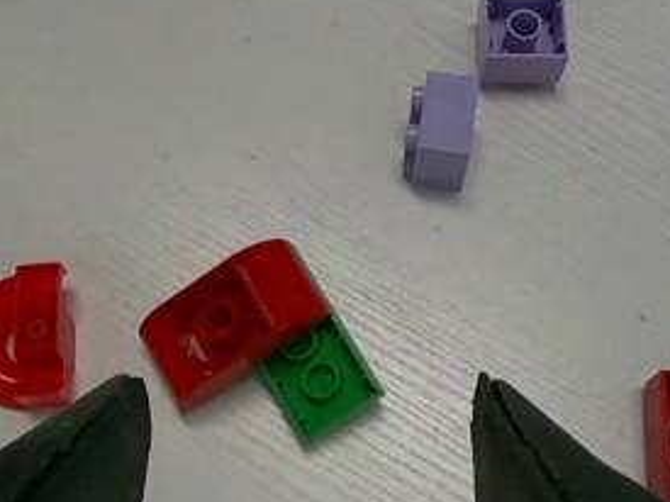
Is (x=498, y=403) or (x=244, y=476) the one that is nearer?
(x=498, y=403)

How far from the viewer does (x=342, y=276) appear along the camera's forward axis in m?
0.356

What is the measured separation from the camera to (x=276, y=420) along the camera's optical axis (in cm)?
33.7

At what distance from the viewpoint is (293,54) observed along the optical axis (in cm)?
39.0

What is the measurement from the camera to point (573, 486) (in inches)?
3.88

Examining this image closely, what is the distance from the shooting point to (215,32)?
39.4cm

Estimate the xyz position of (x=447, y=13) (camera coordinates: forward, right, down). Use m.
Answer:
(0.396, 0.046, -0.097)

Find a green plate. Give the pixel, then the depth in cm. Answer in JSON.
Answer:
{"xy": [320, 376], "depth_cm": 33.1}

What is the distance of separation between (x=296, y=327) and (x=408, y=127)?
84 millimetres

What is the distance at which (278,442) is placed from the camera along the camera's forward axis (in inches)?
13.13

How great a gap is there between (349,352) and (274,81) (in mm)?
120

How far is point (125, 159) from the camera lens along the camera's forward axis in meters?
0.374

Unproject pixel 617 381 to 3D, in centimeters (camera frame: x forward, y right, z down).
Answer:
(34.0, 10.2, 4.7)

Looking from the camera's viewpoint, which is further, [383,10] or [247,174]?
[383,10]

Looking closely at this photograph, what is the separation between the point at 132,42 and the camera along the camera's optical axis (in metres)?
0.393

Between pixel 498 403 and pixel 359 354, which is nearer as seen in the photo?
pixel 498 403

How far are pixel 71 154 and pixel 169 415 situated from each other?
0.112m

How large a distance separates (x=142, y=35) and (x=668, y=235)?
0.732 ft
